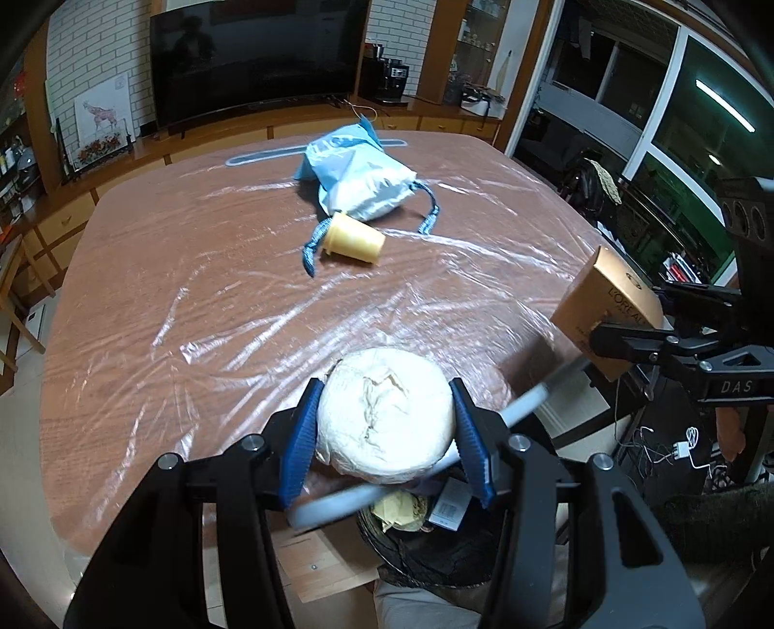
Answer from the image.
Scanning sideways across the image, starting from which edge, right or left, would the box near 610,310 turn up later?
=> Left.
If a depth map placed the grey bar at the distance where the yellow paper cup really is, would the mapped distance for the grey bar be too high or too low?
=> Too high.
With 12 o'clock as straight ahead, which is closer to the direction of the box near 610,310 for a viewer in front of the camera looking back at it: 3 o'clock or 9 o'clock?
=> 9 o'clock.
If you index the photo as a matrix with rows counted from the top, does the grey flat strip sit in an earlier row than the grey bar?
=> Yes.
